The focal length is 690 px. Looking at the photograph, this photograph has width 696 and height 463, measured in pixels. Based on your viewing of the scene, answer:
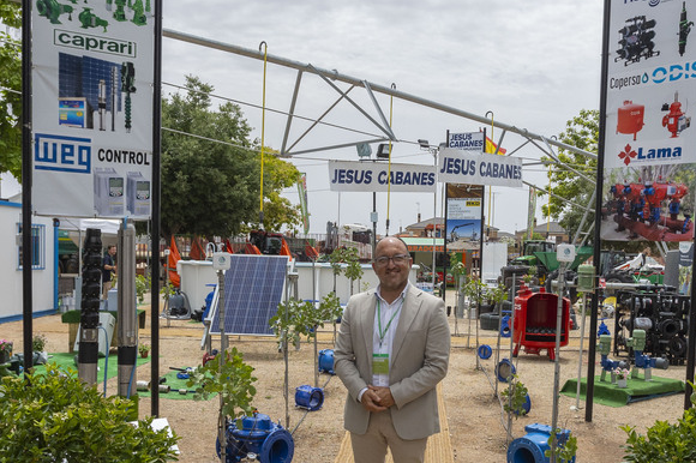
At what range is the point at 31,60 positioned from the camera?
16.6 ft

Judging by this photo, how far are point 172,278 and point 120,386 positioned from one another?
570 inches

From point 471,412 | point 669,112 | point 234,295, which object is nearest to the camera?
point 669,112

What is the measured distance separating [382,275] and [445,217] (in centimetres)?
1302

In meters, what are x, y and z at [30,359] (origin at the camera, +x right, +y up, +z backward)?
(-2.09, -0.87, -4.73)

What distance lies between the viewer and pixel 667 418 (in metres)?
7.92

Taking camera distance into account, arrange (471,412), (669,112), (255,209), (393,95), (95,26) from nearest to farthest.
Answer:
(95,26) → (669,112) → (471,412) → (393,95) → (255,209)

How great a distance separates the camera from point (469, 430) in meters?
7.52

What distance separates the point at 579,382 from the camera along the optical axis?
8.41 meters

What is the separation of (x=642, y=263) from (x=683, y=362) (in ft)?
57.4

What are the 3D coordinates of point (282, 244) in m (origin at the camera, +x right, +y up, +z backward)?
(-1.89, -0.43, -20.84)

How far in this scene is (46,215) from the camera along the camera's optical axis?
5.21m

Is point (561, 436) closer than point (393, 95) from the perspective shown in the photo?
Yes

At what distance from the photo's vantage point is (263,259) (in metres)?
13.9

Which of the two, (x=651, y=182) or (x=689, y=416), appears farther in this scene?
(x=651, y=182)

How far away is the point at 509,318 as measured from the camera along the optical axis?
48.5 ft

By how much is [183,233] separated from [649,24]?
3081cm

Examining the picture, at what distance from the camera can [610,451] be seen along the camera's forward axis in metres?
6.63

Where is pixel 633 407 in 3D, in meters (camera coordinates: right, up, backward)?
(3.80, -2.34, -8.78)

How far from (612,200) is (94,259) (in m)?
4.98

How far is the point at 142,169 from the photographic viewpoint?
528 cm

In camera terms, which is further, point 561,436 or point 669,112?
point 669,112

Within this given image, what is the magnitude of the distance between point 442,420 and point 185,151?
2748cm
